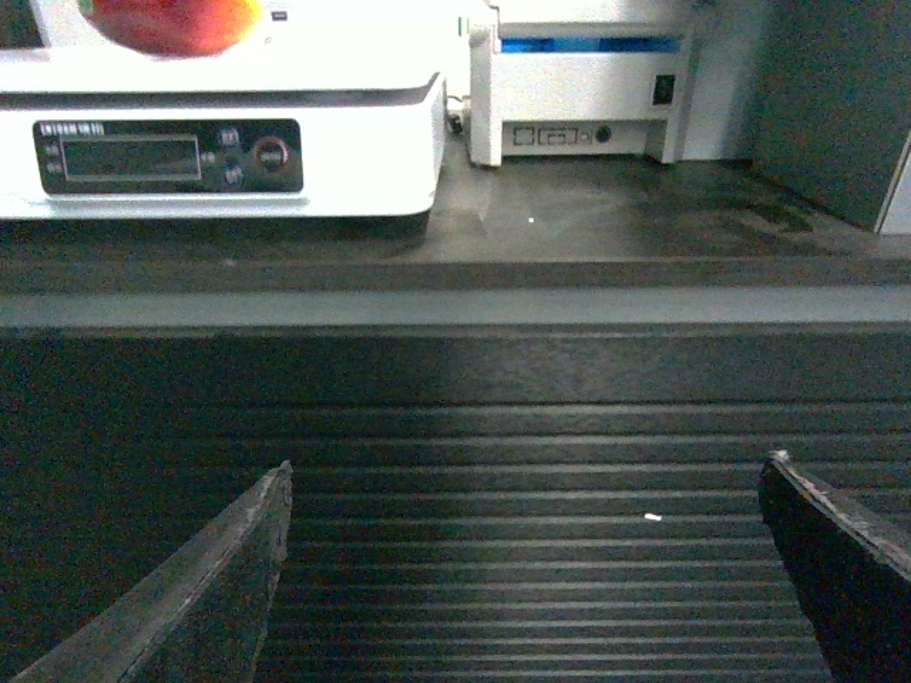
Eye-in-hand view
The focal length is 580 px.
To bring the tool in line with the white scale seen at [356, 141], nudge it left.
As shown by the wrist cam, the gripper reaches the white scale seen at [356, 141] in aim by moving up.
Aligning the TCP with the dark red mango seen at [171, 22] requires a shift to the left.
Centering the claw on the white-and-blue machine seen at [582, 78] means moving it 7 centimetres right and 3 centimetres up.
